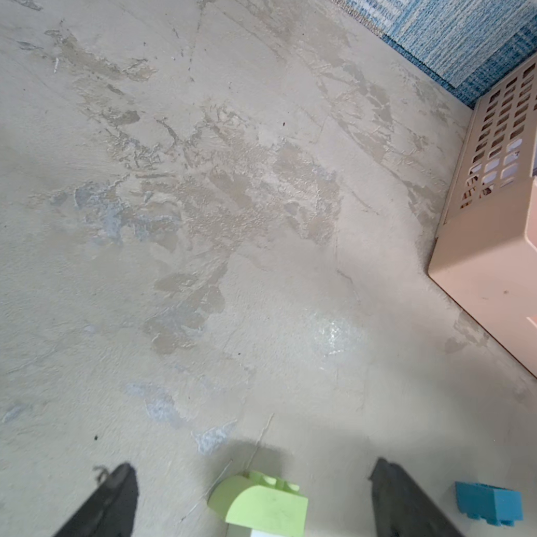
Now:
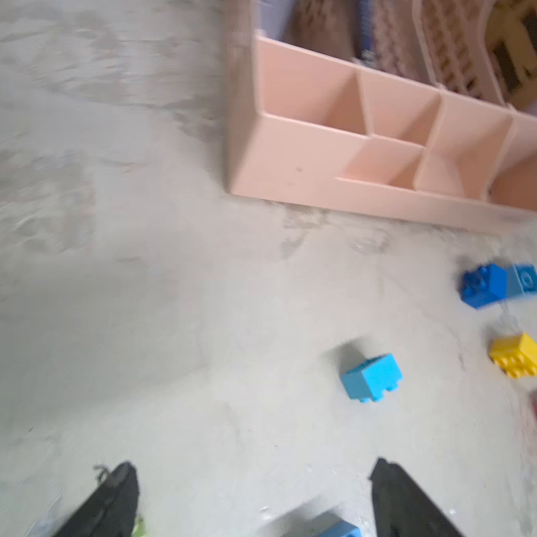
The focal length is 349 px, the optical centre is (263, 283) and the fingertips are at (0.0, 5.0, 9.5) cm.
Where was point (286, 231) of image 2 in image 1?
[454, 332]
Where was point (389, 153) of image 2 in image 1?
out of view
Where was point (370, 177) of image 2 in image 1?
out of view
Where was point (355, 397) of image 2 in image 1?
[464, 510]
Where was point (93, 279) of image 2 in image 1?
[317, 273]
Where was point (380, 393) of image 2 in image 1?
[500, 519]
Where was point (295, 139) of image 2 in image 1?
[529, 270]
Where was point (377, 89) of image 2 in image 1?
out of view
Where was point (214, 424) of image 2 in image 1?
[354, 446]
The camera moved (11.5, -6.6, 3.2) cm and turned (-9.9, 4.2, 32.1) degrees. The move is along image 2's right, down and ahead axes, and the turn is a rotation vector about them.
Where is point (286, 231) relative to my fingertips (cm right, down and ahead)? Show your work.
Match in image 1: (454, 332)
Lens distortion: small
With the camera's turn undone = (454, 332) rotated by (9.9, -4.2, -32.1) degrees = (406, 174)
Shift in x = 406 - 286 = 120 px
Pixels from centre = 406 - 263 = 143 px
Depth = (focal length * move right - pixels from centre * move ahead) / shift = (349 * 11.5 - 143 * 3.2) / 120 = (4013.5 - 457.6) / 120 = 3555.9 / 120 = 29.6 cm
Right of the camera ~ 2.0 cm
Down from the camera ~ -4.1 cm
From the fingertips = (right, down, depth) - fingertips = (2.0, -4.1, 29.6) - (0.0, 5.0, 9.5) = (2.0, -9.1, 20.1) cm
Between the fingers? no
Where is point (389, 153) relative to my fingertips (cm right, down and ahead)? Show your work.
Match in image 1: out of view, so can't triangulate
Estimated depth ~ 27.9 cm
Right of the camera ~ 10.1 cm
Down from the camera ~ -9.8 cm
From the fingertips = (right, down, depth) - fingertips = (10.1, -9.8, 27.9) - (0.0, 5.0, 9.5) = (10.1, -14.8, 18.4) cm
Between the fingers? no
